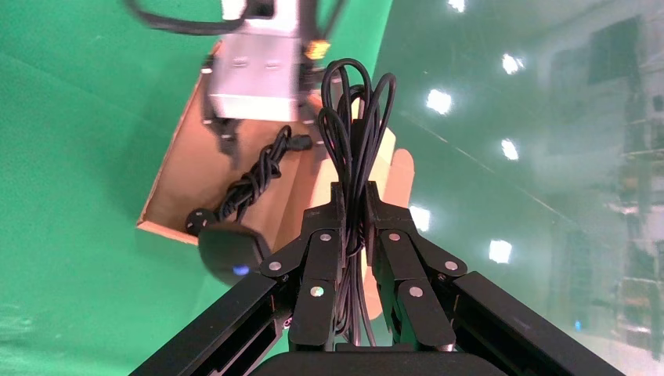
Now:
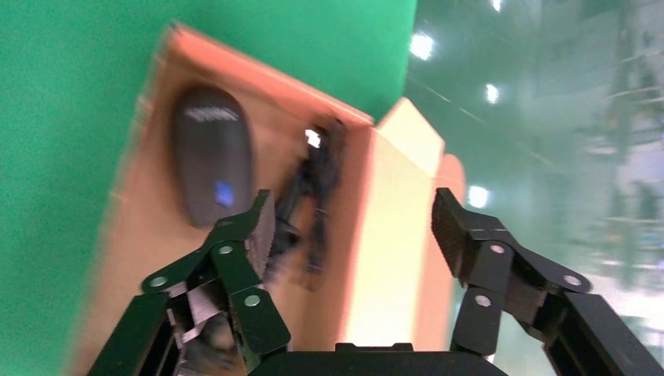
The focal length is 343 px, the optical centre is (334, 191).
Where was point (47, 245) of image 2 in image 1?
[131, 130]
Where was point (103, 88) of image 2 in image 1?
[170, 54]
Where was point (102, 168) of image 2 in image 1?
[164, 96]
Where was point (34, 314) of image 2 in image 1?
[119, 165]
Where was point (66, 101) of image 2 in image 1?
[150, 58]
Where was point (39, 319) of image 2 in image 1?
[122, 169]
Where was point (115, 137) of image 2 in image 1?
[172, 81]
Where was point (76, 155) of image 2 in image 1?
[151, 87]
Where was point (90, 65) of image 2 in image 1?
[165, 41]
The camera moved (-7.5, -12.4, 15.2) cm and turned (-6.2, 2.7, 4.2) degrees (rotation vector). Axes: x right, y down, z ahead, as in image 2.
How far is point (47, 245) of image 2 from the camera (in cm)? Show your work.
Same point in image 1: (131, 130)
Lens distortion: small
With the camera's turn undone = (131, 130) rotated by (6.2, -2.7, -4.2) degrees = (98, 105)
Parallax in y = 105 - 245 = -140 px
Pixels from centre = 105 - 191 = -86 px
Depth = (focal length · move down - pixels from centre · move ahead) / parallax = (343 · (-12.4) - (-86) · 15.2) / (-140) = (-4253.2 - (-1307.2)) / (-140) = -2946 / (-140) = 21.0 cm
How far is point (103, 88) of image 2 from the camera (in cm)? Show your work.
Same point in image 1: (170, 54)
Lens distortion: small
With the camera's turn undone = (170, 54) rotated by (6.2, -2.7, -4.2) degrees = (129, 19)
Parallax in y = 19 - 88 = -69 px
Pixels from centre = 19 - 191 = -172 px
Depth = (focal length · move down - pixels from centre · move ahead) / parallax = (343 · (-12.4) - (-172) · 15.2) / (-69) = (-4253.2 - (-2614.4)) / (-69) = -1638.8 / (-69) = 23.8 cm
